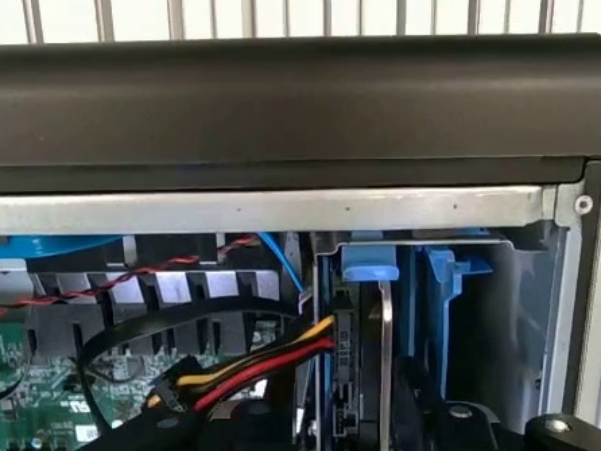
Question: Work out whether the disk near (363, 366) or pixel (522, 84) is the more distant one. Reply in plain English.
Answer: The disk near (363, 366) is further away.

Question: Give me the depth of pixel (458, 16). Give it in centimeters. Round it. Reply in plain English.
Answer: Around 28 cm.

Question: Depth estimate for pixel (7, 147), please. Give it in centimeters. Round it. Reply in plain English.
Answer: Approximately 13 cm.

Question: Is pixel (55, 197) more distant from the camera than 6 cm? Reply YES or NO.
Answer: YES

Question: Is pixel (321, 405) less than 14 cm from the camera? Reply YES or NO.
Answer: NO

Question: Check whether the distance from the camera to pixel (562, 202) is below 30 cm. Reply YES or NO.
Answer: YES

